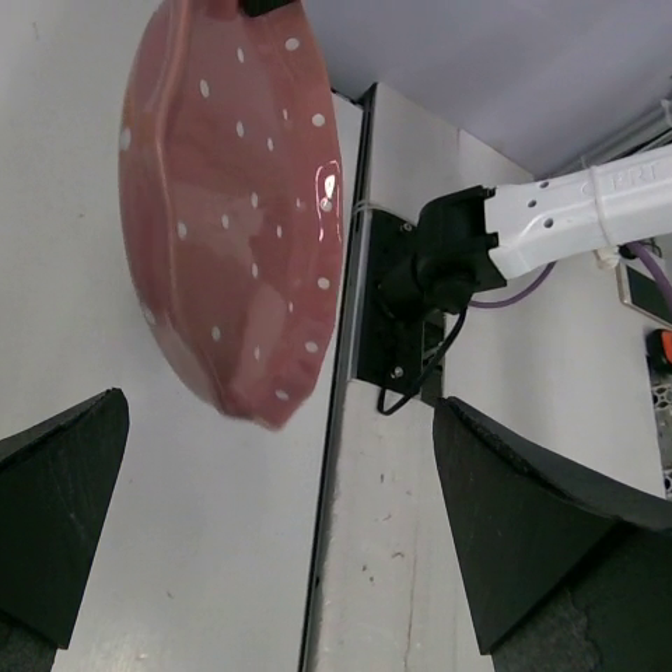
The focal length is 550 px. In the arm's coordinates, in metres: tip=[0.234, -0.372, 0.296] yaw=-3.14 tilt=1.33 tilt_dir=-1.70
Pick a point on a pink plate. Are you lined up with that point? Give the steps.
Pink plate: pixel (233, 178)
Where the gripper would land if lowered straight down: (103, 507)
Gap right in the picture ≈ -0.004 m
Gap up in the picture ≈ 0.107 m
Picture right, in the arm's axes = (cos(yaw), sin(yaw)) = (cos(-3.14), sin(-3.14)) = (-1.000, -0.002)
Picture up, in the arm's axes = (-sin(yaw), cos(yaw)) = (0.002, -1.000)
Move = gap right × picture right + gap up × picture up = -0.004 × (-1.000, -0.002) + 0.107 × (0.002, -1.000) = (0.004, -0.107) m
New position = tip + move = (0.234, -0.372) + (0.004, -0.107) = (0.238, -0.479) m
Length of the move = √(0.004² + (-0.107)²) = 0.107 m
Lined up (within 0.02 m)? 0.107 ≥ 0.02, so no
